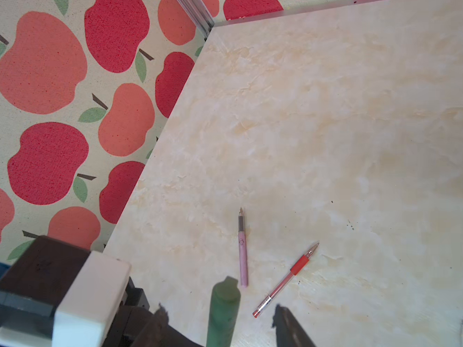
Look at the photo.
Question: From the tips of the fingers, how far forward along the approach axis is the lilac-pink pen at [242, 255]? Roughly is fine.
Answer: ~234 millimeters

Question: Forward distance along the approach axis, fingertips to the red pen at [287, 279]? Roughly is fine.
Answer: ~182 millimeters

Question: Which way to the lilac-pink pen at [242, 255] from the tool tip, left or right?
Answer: right

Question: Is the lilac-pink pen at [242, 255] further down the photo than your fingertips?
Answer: no

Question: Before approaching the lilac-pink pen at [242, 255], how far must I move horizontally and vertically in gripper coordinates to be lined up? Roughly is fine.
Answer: right: 40 millimeters, then down: 181 millimeters

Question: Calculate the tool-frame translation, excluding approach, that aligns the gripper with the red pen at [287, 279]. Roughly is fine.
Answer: right: 100 millimeters, then down: 176 millimeters

